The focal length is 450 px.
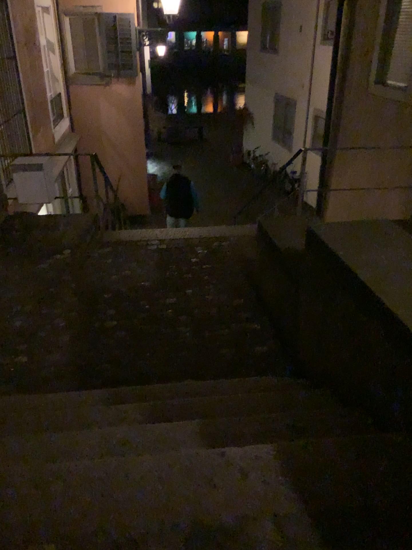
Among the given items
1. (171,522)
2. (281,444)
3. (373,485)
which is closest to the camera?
(171,522)

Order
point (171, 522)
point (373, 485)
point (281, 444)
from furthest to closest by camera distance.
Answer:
point (281, 444)
point (373, 485)
point (171, 522)

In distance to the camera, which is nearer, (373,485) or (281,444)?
(373,485)

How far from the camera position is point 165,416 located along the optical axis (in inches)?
82.4

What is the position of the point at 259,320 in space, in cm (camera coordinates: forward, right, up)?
(348, 42, -39)

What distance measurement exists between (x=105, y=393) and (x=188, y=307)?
1289 millimetres

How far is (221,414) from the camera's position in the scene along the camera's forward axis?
208cm

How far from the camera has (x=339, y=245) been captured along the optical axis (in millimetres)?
2330

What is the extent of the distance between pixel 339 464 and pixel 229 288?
7.85 ft

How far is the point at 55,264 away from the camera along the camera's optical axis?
439cm

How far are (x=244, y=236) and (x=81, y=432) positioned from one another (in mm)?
3326

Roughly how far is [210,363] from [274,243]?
97cm

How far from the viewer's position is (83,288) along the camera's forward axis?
3959mm

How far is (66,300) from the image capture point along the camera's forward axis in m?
3.76

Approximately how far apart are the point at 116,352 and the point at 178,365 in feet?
1.52

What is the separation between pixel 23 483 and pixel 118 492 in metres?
0.33

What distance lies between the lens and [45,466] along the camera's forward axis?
1.64 meters

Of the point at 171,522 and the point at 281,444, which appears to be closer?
the point at 171,522

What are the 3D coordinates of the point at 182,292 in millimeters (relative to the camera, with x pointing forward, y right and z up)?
(3871, -193, -197)

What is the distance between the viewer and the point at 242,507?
1432 mm

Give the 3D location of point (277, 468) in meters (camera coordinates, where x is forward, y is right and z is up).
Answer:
(1.56, 0.25, -0.68)

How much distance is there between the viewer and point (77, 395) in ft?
8.05
